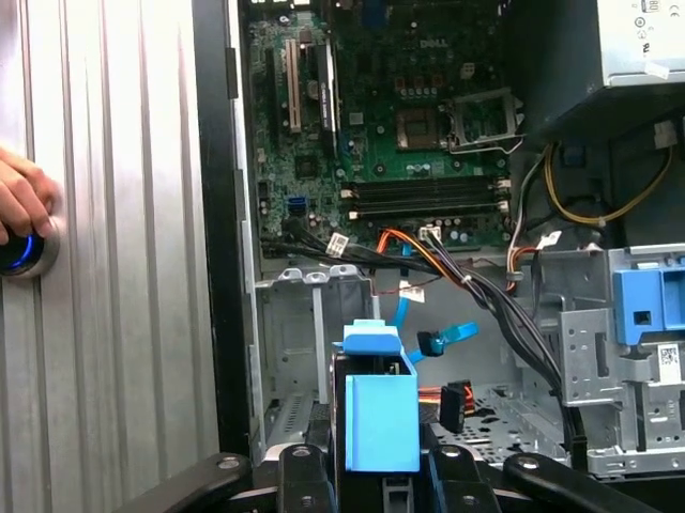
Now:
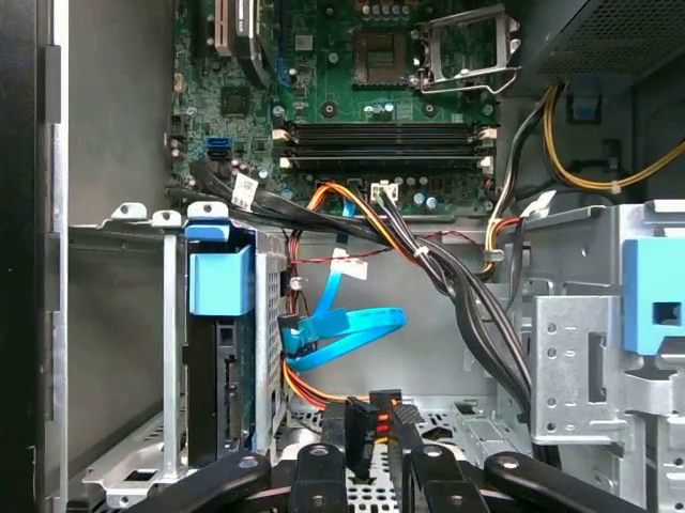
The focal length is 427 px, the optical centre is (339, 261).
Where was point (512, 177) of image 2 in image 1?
[523, 215]
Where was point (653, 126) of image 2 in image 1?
[625, 170]
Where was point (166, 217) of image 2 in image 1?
[315, 277]
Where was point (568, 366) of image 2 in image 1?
[584, 355]
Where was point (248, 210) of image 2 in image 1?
[339, 257]
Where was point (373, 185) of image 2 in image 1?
[421, 228]
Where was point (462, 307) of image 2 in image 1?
[503, 319]
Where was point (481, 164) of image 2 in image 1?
[500, 207]
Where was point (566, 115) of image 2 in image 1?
[560, 162]
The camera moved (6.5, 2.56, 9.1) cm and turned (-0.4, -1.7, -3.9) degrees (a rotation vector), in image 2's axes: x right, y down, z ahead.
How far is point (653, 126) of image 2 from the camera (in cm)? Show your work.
Match in image 1: (625, 170)
Lens distortion: small
Corrected for the turn = (625, 170) rotated by (0.4, 1.7, 3.9) degrees = (650, 185)
Shift in y = 185 - 126 = 59 px
Pixels from centre = 185 - 261 = -76 px
Depth = (focal length * move down - pixels from centre * move ahead) / shift = (427 * 2.56 - (-76) * 9.1) / 59 = (1093.12 - (-691.6)) / 59 = 1784.72 / 59 = 30.2 cm
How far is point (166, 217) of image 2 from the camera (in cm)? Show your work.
Match in image 1: (315, 277)
Lens distortion: small
Corrected for the turn = (315, 277) rotated by (0.4, 1.7, 3.9) degrees = (327, 273)
Shift in x = 327 - 166 = 161 px
Pixels from centre = 327 - 339 = -12 px
Depth = (focal length * move right - pixels from centre * move ahead) / shift = (427 * 6.5 - (-12) * 9.1) / 161 = (2775.5 - (-109.2)) / 161 = 2884.7 / 161 = 17.9 cm
